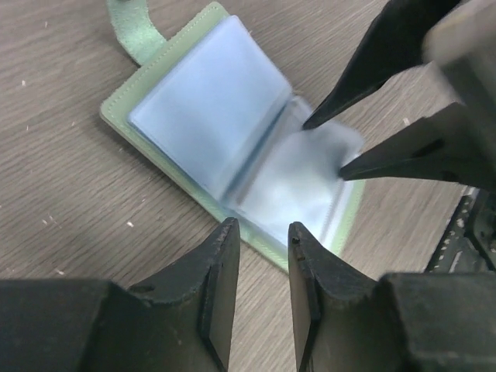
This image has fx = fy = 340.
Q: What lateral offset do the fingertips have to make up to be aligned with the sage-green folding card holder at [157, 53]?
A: Left by 2.2 inches.
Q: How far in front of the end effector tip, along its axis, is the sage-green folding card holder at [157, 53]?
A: 3.4 inches.
